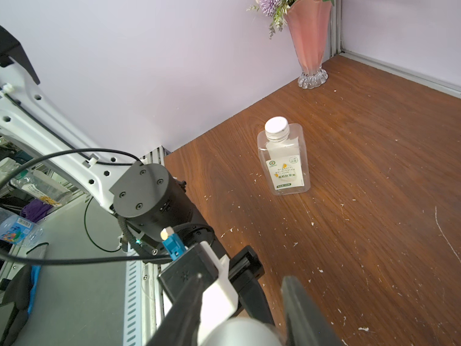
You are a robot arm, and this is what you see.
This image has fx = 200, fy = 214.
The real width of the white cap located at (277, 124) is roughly 4 centimeters.
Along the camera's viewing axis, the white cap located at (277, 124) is 34 centimeters out.
